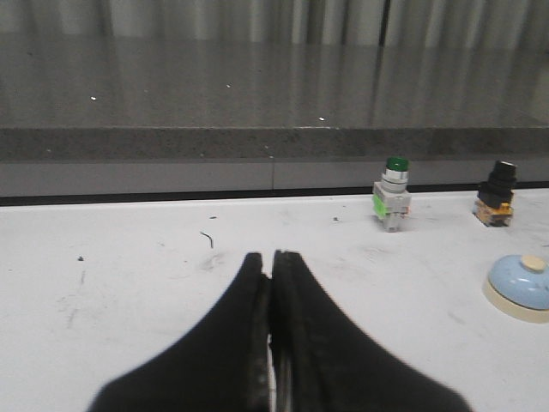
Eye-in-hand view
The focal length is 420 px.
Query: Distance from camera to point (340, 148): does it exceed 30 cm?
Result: Yes.
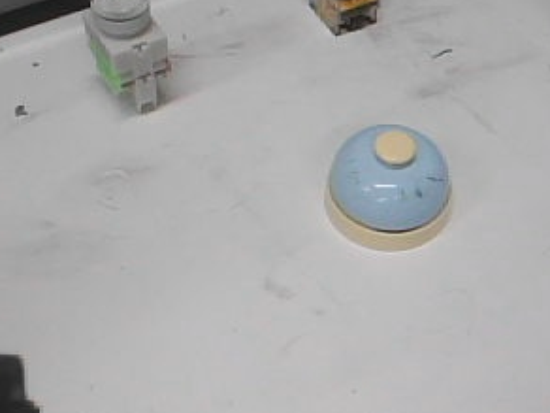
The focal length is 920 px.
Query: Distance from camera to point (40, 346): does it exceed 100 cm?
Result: No.
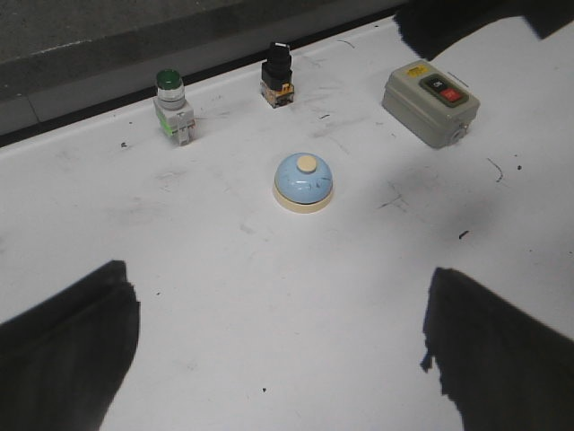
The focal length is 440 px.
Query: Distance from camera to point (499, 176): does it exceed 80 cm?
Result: No.
